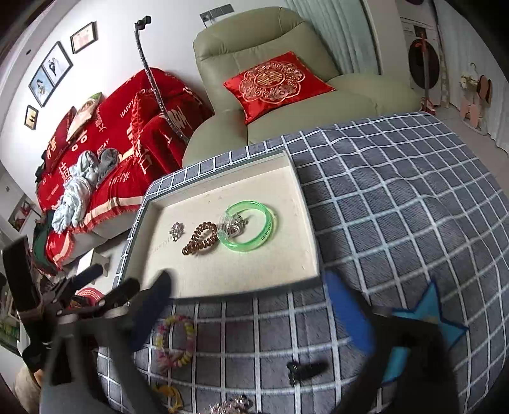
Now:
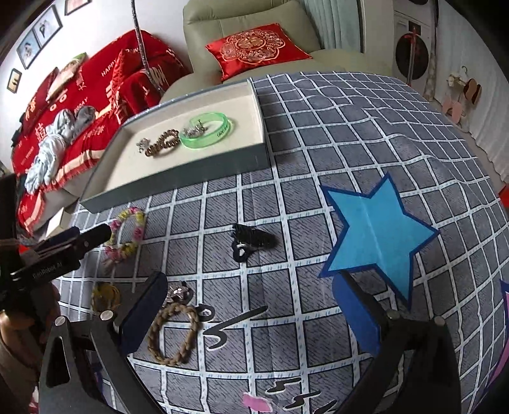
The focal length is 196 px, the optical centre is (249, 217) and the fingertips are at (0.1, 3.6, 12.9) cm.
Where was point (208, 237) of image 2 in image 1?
[264, 360]
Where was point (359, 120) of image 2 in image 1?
[407, 202]
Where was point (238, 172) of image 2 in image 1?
[289, 291]
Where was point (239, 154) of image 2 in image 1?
[293, 285]
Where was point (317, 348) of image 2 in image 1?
out of view
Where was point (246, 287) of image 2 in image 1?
[299, 402]
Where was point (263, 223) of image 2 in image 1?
[316, 351]
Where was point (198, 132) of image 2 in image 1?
[239, 228]
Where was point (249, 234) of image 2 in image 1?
[304, 369]
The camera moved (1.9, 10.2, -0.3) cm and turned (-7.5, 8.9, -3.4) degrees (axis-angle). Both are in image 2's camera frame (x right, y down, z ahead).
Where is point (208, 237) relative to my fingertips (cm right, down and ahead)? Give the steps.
Match in image 1: (264, 360)
Lens distortion: too large to triangulate
Depth by eye ~ 17.8 cm
Right of the camera = (x - centre x) * depth / focal length = (208 - 249) * 17.8 / 196 = -3.7 cm
Down from the camera = (y - centre y) * depth / focal length = (237 - 217) * 17.8 / 196 = 1.8 cm
From the fingertips = (right, down, depth) - fingertips = (-3.7, 1.8, 17.8) - (0.1, 3.6, 12.9) = (-3.8, -1.8, 4.9) cm
If I closed now, would that point be between the fingertips? no
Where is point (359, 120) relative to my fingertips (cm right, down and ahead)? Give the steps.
Match in image 1: (407, 202)
Lens distortion: too large to triangulate
Depth by eye ~ 22.0 cm
Right of the camera ~ 15.6 cm
Down from the camera ~ -13.8 cm
From the fingertips = (right, down, depth) - fingertips = (15.6, -13.8, 22.0) - (0.1, 3.6, 12.9) = (15.5, -17.4, 9.1) cm
If I closed now, would that point be between the fingertips? no
